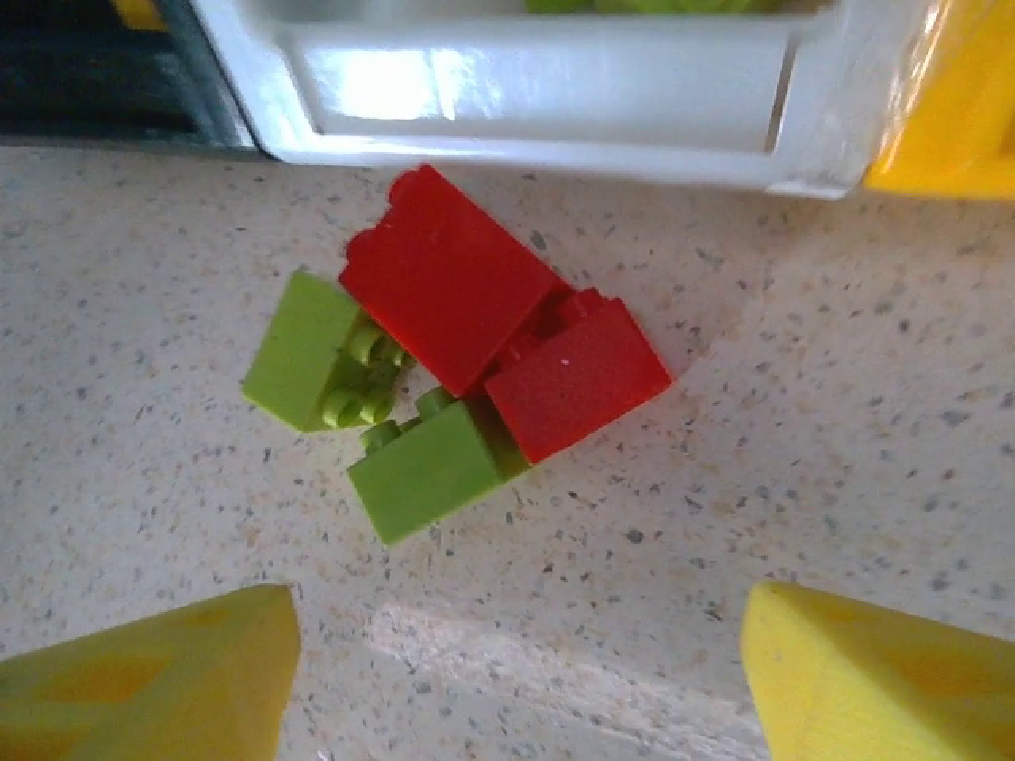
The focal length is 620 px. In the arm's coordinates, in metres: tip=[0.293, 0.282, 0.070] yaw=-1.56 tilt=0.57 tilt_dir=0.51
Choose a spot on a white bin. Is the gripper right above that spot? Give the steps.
White bin: at (540, 81)
Where the gripper would land: (590, 537)
Offset right in the picture ≈ 0.000 m
Offset up in the picture ≈ 0.089 m
Picture right, in the arm's axes = (cos(yaw), sin(yaw)) = (cos(-1.56), sin(-1.56)) = (0.011, -1.000)
Picture up, in the arm's axes = (-sin(yaw), cos(yaw)) = (1.000, 0.011)
Move = offset right × picture right + offset up × picture up = 0.000 × (0.011, -1.000) + 0.089 × (1.000, 0.011) = (0.089, 0.001) m
Target = tip + move = (0.293, 0.282) + (0.089, 0.001) = (0.382, 0.283) m
Distance to move = √(0.089² + 0.001²) = 0.089 m
Lined up (within 0.02 m)? 0.089 ≥ 0.02, so no
